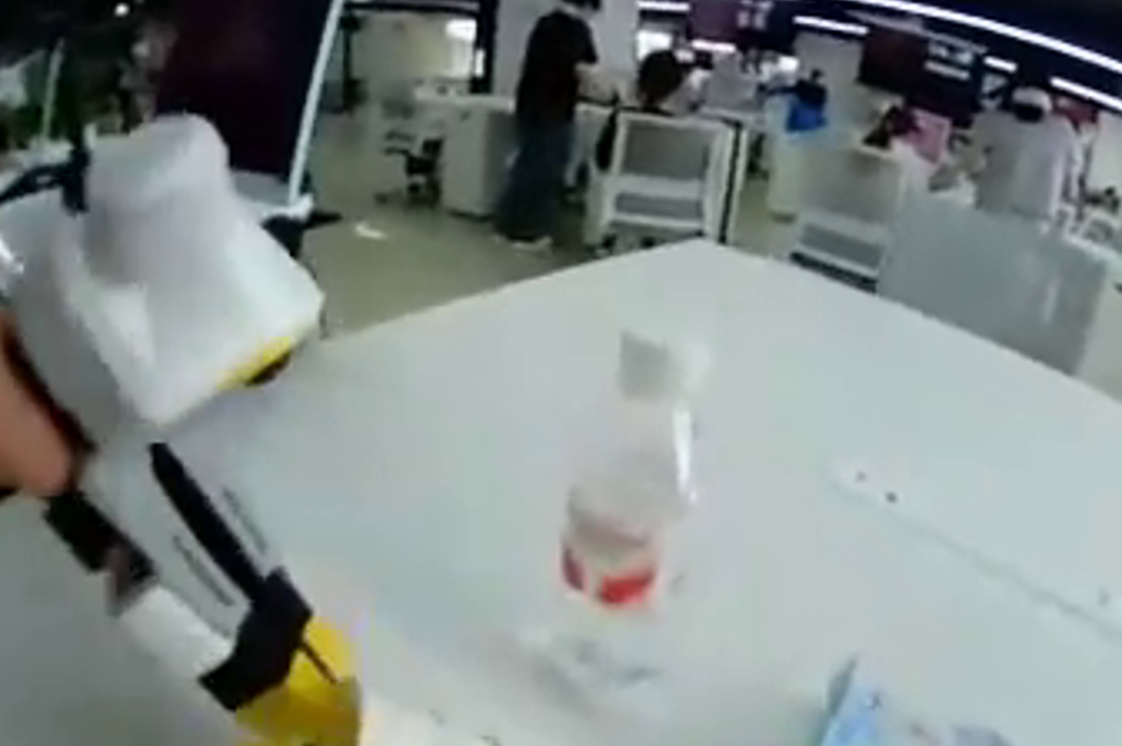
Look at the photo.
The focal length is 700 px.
The photo places the bottle at a depth of 263 mm.
As far as I can tell, the white power strip is 378 mm from the camera.
A string stretched from the bottle at pixel [630, 494] to the white power strip at pixel [1107, 611] would measure 418 mm.
